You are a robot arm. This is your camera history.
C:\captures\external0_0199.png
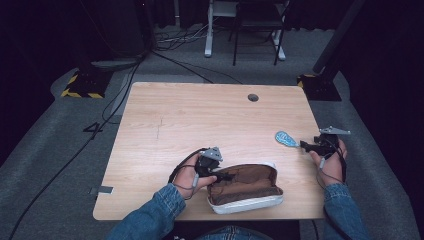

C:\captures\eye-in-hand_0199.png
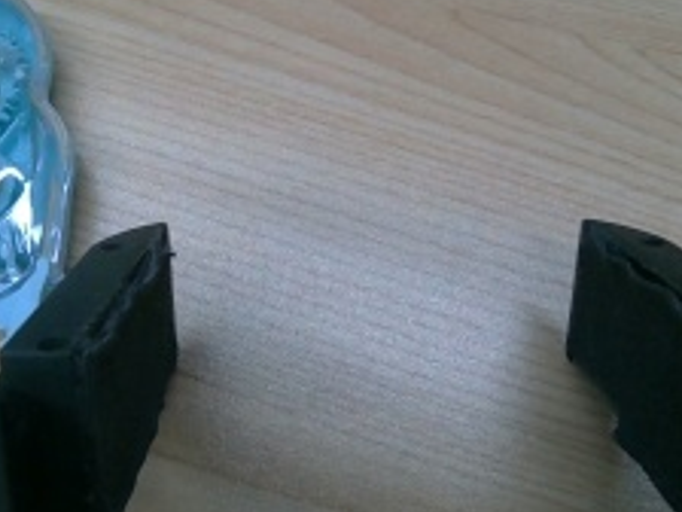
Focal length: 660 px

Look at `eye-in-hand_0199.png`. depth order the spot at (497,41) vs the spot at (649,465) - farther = the spot at (497,41)
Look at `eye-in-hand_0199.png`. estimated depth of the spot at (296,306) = 11.4 cm
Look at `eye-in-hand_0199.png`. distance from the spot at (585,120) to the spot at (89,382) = 10.9 cm
